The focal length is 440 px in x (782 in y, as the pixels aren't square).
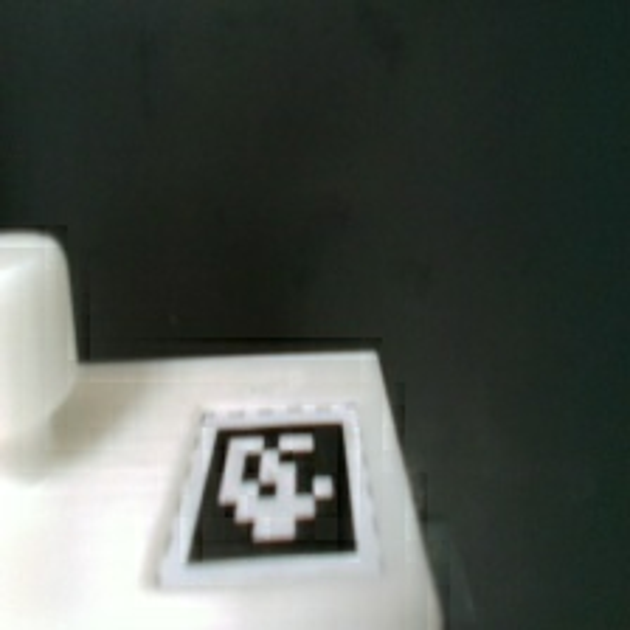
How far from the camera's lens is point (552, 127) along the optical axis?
0.128m

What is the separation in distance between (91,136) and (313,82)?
0.061 meters

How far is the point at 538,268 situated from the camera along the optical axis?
135 millimetres

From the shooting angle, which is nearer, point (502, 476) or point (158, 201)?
point (158, 201)

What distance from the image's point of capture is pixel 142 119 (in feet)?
0.398

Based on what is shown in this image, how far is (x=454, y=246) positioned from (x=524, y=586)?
0.075 metres

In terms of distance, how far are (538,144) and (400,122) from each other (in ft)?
0.132

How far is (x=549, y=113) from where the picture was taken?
0.127 metres

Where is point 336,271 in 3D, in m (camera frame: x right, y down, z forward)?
(0.005, -0.006, 0.132)

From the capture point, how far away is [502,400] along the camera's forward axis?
142 millimetres

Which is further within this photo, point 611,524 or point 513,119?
point 611,524

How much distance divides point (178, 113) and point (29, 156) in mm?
41

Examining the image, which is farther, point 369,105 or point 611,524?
point 611,524

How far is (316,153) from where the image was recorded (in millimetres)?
126

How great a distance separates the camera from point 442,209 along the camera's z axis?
13.0 centimetres

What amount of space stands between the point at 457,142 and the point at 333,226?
3.8 cm

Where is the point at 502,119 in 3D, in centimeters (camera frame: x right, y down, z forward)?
(5.2, -3.0, 12.6)

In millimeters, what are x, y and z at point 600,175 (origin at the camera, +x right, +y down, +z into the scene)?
(82, -22, 131)

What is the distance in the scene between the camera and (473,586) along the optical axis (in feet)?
0.503

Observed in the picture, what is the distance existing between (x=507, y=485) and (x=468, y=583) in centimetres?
2.4

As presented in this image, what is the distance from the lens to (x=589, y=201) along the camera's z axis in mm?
132
